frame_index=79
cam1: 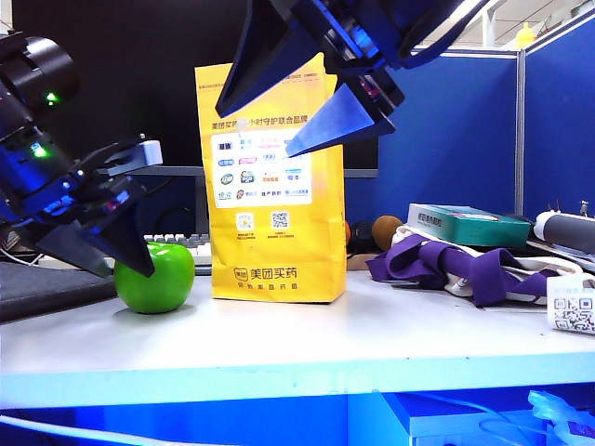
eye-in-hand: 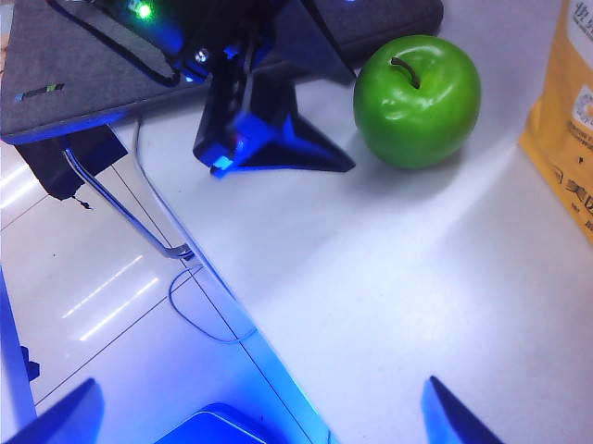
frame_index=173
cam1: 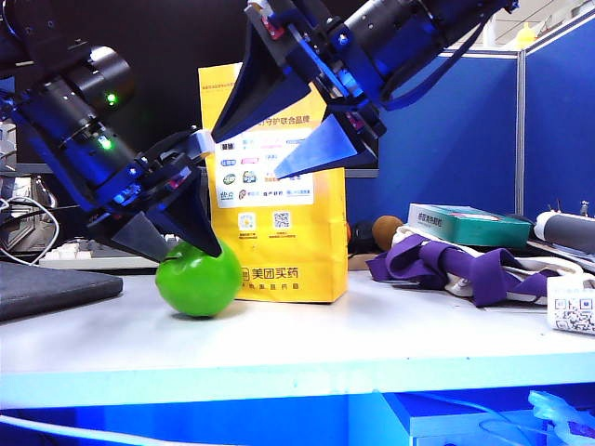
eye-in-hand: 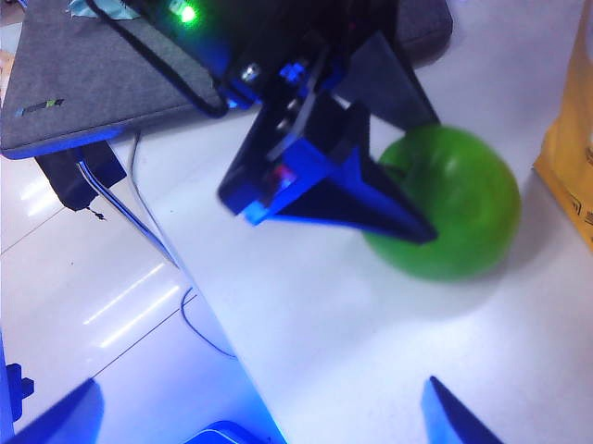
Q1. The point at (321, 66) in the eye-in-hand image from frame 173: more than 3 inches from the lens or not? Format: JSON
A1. {"value": true}

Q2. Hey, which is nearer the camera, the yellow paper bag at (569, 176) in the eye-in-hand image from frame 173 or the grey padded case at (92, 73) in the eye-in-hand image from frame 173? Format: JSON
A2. {"value": "yellow paper bag"}

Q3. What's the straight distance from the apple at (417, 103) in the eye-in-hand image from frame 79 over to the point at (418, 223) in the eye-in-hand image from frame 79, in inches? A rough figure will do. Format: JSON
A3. {"value_in": 3}

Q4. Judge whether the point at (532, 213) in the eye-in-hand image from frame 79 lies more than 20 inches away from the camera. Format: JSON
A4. {"value": false}

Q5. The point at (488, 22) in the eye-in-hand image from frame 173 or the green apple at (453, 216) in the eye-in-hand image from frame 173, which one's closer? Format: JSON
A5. {"value": "green apple at (453, 216) in the eye-in-hand image from frame 173"}

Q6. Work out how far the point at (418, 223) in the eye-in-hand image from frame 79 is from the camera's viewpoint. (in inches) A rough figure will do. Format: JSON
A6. {"value_in": 11}

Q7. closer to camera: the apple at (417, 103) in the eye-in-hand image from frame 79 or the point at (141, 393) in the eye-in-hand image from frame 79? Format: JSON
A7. {"value": "apple at (417, 103) in the eye-in-hand image from frame 79"}

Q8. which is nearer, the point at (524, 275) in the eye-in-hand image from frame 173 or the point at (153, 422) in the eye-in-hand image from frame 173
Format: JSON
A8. {"value": "point at (524, 275) in the eye-in-hand image from frame 173"}

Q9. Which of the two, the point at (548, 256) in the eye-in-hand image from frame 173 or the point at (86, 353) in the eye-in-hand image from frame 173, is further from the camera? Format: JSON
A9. {"value": "point at (86, 353) in the eye-in-hand image from frame 173"}

